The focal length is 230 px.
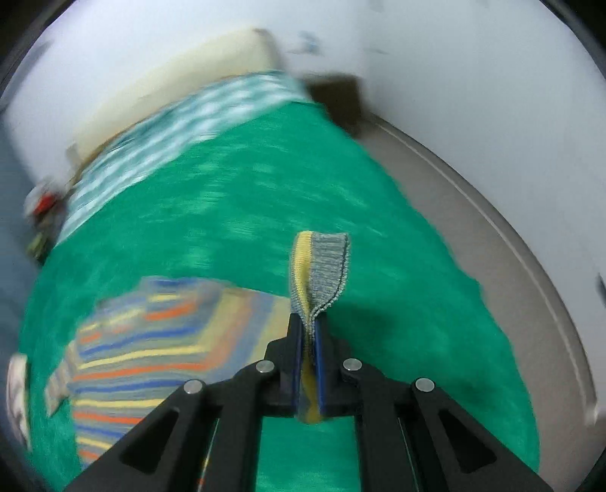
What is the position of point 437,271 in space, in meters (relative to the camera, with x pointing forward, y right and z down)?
(0.231, 0.146, 0.014)

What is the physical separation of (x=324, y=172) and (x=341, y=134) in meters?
0.168

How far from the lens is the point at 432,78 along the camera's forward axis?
76.1 cm

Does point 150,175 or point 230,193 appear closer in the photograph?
point 230,193

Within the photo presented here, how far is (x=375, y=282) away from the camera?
24.7 cm

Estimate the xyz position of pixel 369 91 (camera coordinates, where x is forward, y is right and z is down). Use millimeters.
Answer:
(1397, 482, -1272)

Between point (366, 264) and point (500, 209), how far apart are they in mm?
950

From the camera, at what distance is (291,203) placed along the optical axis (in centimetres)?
36.9

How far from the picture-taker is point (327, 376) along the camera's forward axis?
0.076 meters

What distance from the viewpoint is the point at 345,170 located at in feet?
1.237

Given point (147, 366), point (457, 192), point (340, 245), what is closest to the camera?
point (340, 245)

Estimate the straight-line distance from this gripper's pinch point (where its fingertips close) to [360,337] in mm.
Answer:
109

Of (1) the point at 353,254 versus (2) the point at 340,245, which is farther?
(1) the point at 353,254

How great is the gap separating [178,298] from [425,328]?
1.052 ft

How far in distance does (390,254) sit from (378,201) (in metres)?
0.092

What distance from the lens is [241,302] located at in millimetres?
277

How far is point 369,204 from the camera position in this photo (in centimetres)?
31.3

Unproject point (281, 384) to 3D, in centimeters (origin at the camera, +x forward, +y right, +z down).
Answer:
(7.3, -0.9, 4.4)

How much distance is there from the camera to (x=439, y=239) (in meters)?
0.252

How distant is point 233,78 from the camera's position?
1.029 meters

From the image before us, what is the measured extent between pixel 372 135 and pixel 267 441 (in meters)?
1.768

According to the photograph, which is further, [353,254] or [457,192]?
[457,192]

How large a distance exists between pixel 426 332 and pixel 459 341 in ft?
0.127

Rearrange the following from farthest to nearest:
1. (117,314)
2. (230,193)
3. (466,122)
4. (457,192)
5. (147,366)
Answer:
(457,192) > (466,122) > (230,193) > (117,314) > (147,366)

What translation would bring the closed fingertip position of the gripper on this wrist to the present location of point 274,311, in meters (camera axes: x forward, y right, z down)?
(0.130, -0.037, 0.023)

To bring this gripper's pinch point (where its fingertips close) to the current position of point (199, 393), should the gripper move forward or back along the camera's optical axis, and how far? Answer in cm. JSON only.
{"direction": "back", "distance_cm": 7.0}

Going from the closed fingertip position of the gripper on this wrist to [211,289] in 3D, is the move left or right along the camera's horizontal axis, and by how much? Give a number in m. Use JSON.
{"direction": "left", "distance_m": 0.130}
